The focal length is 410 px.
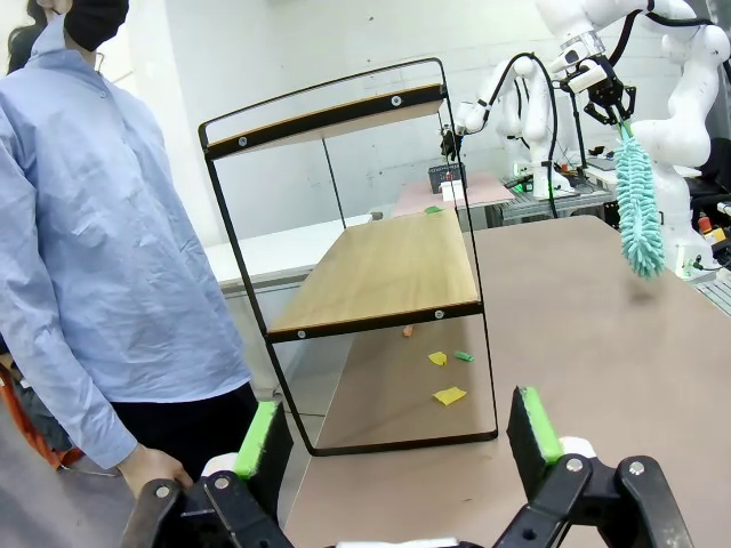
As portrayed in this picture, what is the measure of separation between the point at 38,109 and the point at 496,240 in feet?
3.229

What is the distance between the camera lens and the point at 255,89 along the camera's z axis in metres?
2.612

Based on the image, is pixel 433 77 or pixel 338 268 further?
pixel 433 77

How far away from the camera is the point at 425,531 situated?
311 millimetres

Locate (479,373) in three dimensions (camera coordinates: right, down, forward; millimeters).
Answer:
(147, 121, 514)

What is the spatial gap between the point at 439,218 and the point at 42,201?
0.582 m

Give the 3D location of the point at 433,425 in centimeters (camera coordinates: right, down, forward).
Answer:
(7.6, 16.3, 44.3)

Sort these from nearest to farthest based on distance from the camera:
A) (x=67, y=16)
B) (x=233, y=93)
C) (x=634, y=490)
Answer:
(x=634, y=490), (x=67, y=16), (x=233, y=93)

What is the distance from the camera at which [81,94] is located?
1.521 feet

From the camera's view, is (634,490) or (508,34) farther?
(508,34)

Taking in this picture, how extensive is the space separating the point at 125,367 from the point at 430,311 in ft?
1.402

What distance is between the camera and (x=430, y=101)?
0.945 ft

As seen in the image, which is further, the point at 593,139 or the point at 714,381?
the point at 593,139

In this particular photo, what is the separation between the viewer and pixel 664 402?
1.178ft

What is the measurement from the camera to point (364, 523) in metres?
0.333

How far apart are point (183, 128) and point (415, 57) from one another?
220.8 cm

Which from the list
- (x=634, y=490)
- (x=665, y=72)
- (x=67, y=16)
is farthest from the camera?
(x=665, y=72)

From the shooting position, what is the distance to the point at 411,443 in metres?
0.413

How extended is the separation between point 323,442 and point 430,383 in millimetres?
158

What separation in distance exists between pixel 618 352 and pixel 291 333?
413mm

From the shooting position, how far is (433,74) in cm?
319.5

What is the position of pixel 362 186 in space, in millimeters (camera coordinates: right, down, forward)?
(-31, -856, 3710)

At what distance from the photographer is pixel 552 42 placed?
296.0 centimetres
